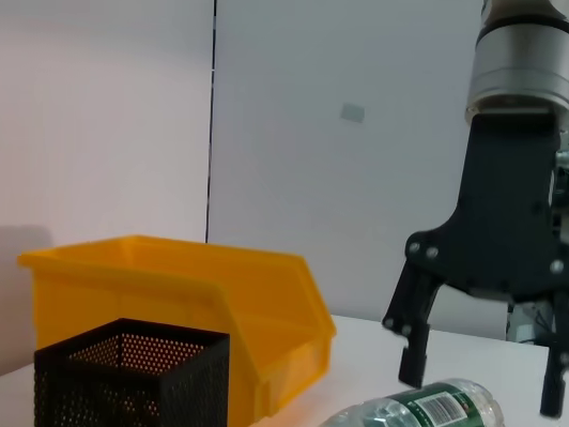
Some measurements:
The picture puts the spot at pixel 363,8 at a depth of 81.6 centimetres.
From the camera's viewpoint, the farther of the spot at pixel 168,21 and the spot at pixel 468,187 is the spot at pixel 168,21.
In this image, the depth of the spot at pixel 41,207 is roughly 62.8 centimetres.
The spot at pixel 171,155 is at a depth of 81.4 centimetres.
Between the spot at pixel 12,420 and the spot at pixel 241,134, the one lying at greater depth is the spot at pixel 241,134.
